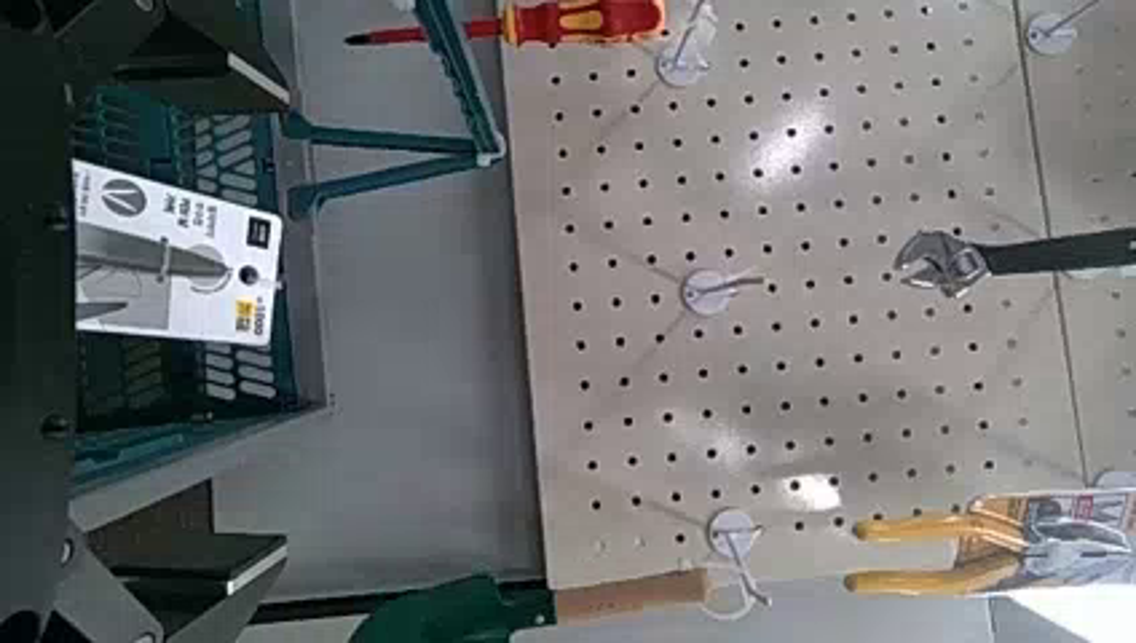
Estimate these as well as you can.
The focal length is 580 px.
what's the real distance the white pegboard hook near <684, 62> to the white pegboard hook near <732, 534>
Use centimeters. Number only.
35.2
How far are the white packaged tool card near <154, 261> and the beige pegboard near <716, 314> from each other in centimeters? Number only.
34.1
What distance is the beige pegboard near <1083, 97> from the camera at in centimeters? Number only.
43.7
